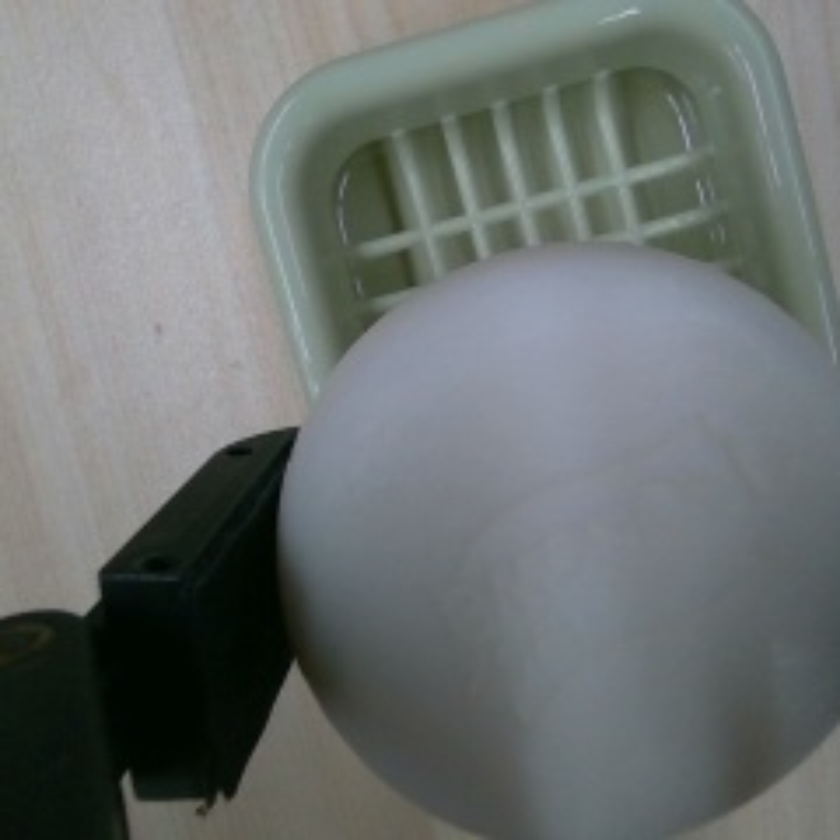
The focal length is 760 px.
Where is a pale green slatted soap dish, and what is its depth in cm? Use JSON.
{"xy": [575, 120], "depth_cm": 13.2}
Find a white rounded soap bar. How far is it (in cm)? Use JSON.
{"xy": [589, 519], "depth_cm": 6.5}
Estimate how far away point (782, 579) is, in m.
0.067
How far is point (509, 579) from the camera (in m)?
0.066
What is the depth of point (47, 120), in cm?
14.6
